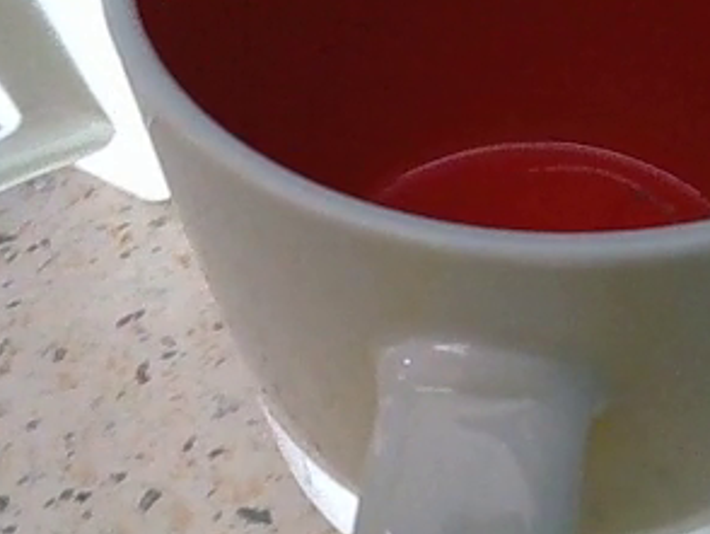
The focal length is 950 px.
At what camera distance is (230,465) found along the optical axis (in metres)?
0.153

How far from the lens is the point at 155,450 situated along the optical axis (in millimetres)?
157

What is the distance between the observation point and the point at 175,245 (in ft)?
0.586

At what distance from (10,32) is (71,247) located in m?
0.059

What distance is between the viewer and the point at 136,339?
0.170 metres

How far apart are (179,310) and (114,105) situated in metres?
0.040

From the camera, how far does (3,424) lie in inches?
6.54

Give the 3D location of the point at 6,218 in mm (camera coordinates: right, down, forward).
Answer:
(-69, -10, 191)

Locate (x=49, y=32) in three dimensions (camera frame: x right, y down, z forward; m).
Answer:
(-0.042, -0.033, 0.134)

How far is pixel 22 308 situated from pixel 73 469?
3.6 centimetres

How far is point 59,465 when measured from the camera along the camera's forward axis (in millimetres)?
160

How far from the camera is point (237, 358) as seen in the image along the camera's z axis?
0.536 ft

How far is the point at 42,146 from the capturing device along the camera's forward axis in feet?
0.444

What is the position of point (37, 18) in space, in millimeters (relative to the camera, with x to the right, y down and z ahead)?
(-43, -34, 131)

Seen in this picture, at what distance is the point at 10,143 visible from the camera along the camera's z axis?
5.20 inches
